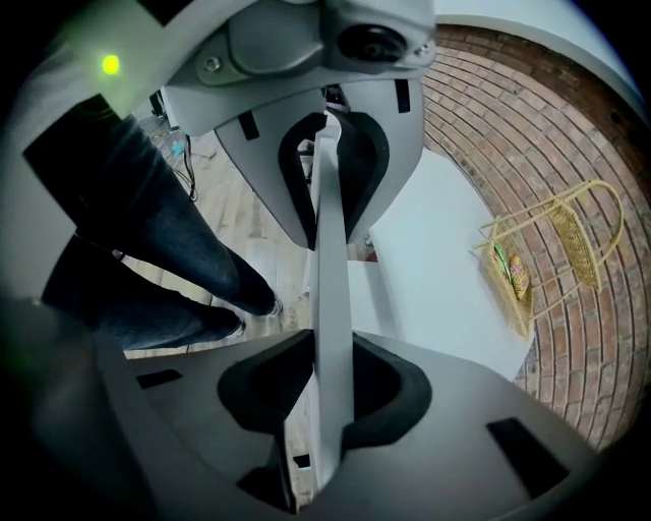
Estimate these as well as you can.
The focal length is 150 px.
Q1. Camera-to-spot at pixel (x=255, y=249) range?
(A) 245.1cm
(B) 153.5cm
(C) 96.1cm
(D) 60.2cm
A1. (C)

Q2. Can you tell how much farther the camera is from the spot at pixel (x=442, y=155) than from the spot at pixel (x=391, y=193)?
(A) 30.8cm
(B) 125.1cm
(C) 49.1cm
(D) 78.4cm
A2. (C)

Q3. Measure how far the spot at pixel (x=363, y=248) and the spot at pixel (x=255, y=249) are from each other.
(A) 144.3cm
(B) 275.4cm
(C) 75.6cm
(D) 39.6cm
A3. (C)

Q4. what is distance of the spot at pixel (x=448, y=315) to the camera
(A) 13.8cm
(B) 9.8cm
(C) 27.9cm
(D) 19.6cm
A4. (D)

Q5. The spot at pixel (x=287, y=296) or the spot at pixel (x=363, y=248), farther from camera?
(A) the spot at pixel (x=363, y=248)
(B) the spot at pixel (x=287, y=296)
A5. (A)

